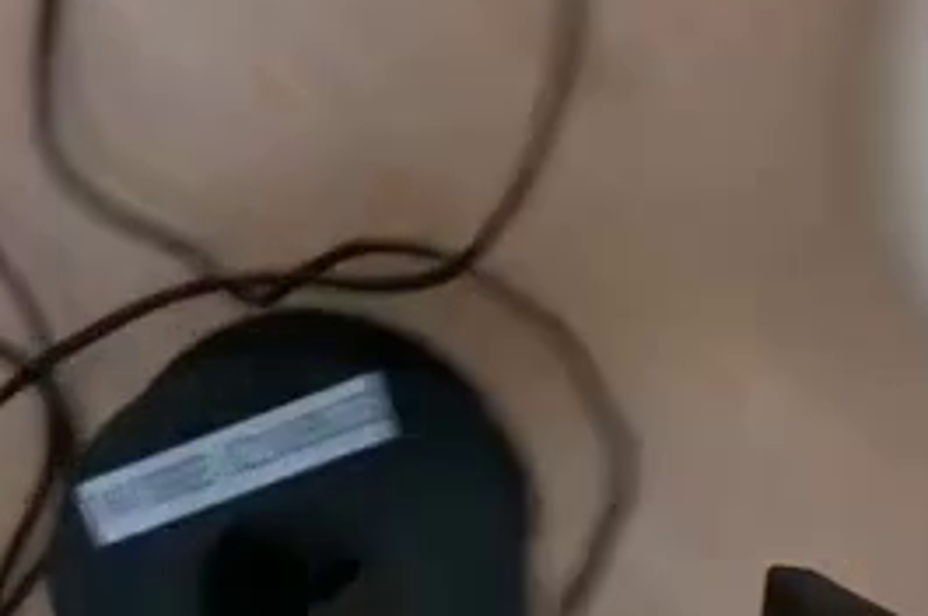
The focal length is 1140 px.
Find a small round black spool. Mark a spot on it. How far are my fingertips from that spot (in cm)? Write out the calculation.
Where the fingertips would meet: pixel (599, 607), depth ≈ 10.9 cm
Small round black spool: pixel (176, 600), depth ≈ 15.1 cm
Forward = object depth - fingertip depth = 15.1 - 10.9 = 4.2 cm
Right of the fingertips ≈ -5.2 cm
Down from the fingertips ≈ 0.6 cm
Total distance = sqrt(forward^2 + right^2 + down^2) = sqrt(4.2^2 + (-5.2)^2 + 0.6^2) = 6.7 cm
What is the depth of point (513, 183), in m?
0.170
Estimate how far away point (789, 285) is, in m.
0.175
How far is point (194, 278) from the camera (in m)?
0.173
